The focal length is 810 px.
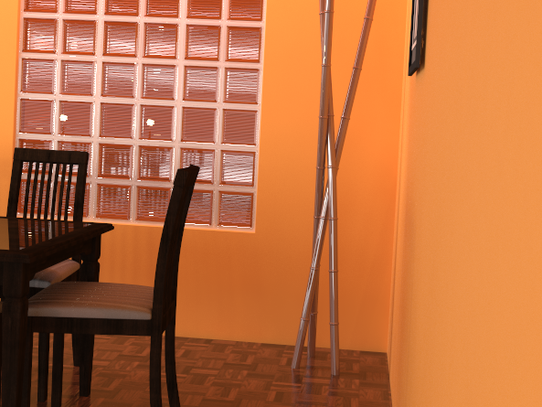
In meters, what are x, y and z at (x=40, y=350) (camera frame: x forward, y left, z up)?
(2.67, 0.74, -0.47)

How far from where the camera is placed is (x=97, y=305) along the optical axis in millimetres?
2291

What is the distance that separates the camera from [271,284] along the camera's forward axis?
3.48m

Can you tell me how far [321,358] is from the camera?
332cm

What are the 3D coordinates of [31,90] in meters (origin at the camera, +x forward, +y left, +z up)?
(3.55, 1.05, 0.50)

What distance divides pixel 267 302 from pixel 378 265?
50cm

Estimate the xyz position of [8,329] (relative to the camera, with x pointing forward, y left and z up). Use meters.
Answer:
(2.14, 0.68, -0.33)

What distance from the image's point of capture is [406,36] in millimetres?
3233

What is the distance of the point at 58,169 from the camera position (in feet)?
9.97

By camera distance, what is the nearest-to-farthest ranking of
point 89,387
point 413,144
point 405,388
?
point 405,388, point 413,144, point 89,387

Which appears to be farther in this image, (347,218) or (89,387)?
(347,218)

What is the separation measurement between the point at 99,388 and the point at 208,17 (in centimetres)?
157

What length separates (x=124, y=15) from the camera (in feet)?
11.4

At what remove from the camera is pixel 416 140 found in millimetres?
2270

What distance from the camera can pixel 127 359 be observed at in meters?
3.18

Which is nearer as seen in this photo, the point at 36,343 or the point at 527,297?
the point at 527,297

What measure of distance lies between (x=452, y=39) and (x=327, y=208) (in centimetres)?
176

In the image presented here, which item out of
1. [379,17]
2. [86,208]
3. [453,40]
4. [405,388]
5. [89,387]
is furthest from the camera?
[86,208]

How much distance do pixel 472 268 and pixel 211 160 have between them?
2510 mm

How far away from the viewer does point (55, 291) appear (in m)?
2.41

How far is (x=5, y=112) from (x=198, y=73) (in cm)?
87

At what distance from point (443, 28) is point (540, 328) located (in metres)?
1.07

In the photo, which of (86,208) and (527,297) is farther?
(86,208)
